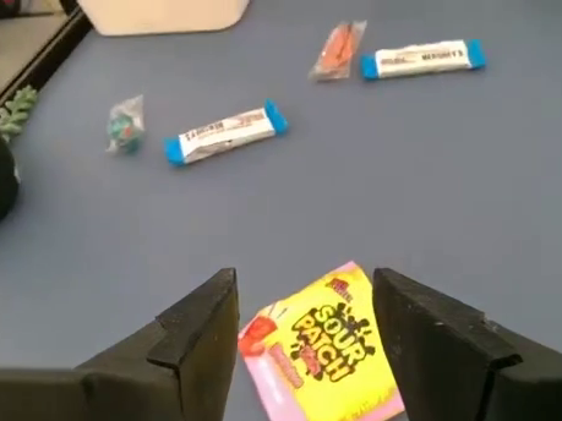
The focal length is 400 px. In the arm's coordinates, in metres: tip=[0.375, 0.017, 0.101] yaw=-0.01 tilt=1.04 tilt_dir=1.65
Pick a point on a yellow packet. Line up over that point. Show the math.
Yellow packet: pixel (322, 356)
Where the gripper would land: (325, 397)
Gap right in the image: about 0.001 m
Gap up in the image: about 0.019 m
Image right, in the arm's axes = (cos(yaw), sin(yaw)) = (cos(-0.01), sin(-0.01)) = (1.000, -0.010)
Image up, in the arm's axes = (-sin(yaw), cos(yaw)) = (0.010, 1.000)
Move = gap right * image right + gap up * image up = 0.001 * (1.000, -0.010) + 0.019 * (0.010, 1.000) = (0.001, 0.019) m
New position = tip + move = (0.375, 0.017) + (0.001, 0.019) = (0.376, 0.036) m
Distance to move = sqrt(0.001^2 + 0.019^2) = 0.019 m
Lined up before moving (within 0.02 m)? 0.019 < 0.02, so yes
